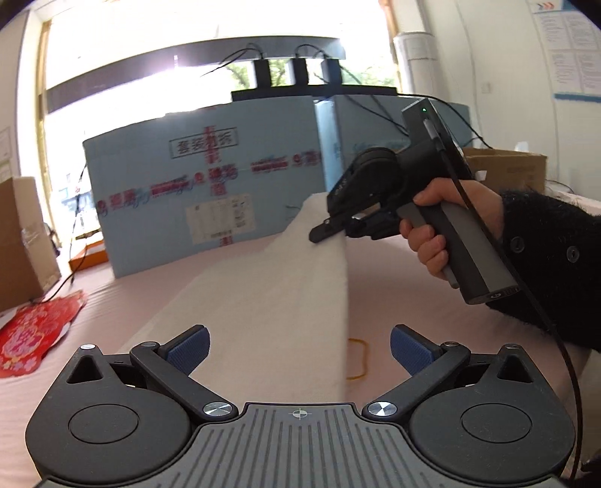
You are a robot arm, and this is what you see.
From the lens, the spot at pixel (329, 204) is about 27.5 centimetres away.
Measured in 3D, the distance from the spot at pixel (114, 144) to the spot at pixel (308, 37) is 359.5 centimetres.
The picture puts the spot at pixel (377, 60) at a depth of 242.8 centimetres.
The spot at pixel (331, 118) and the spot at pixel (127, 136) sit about 42.6 centimetres from each other.
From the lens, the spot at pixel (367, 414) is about 5.9 centimetres away.
